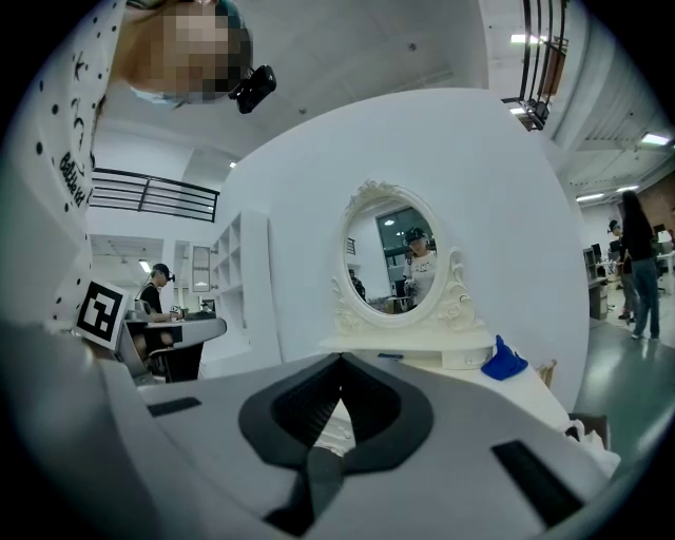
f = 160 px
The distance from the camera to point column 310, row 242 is 102.8 cm.
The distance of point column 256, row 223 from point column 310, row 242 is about 63.1 cm.
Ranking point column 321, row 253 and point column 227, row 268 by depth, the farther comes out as point column 227, row 268.
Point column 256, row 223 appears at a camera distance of 127.2 cm.
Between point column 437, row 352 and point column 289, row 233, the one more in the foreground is point column 437, row 352.
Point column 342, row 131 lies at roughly 91.2 cm from the camera.
